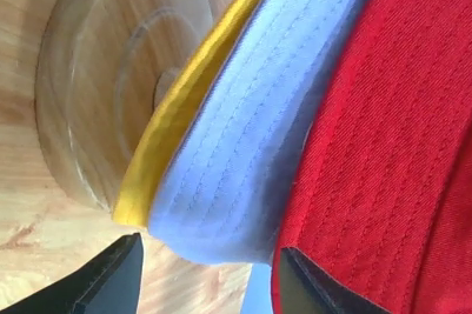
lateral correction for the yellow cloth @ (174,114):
left
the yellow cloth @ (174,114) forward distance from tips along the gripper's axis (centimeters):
4
